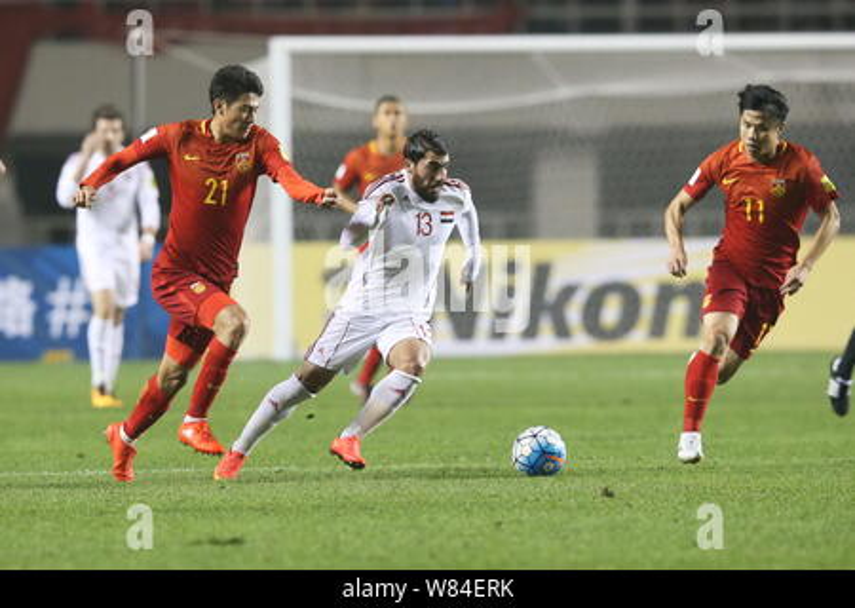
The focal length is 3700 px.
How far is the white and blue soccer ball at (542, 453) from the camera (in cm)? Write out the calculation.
Edge pixels: (511, 450), (567, 450)
Real size: about 28.0 cm
Apparent size = 567 - 511 = 56 px
Depth = focal length * real size / apparent size = 3700 * 28.0 / 56 = 1850.0 cm
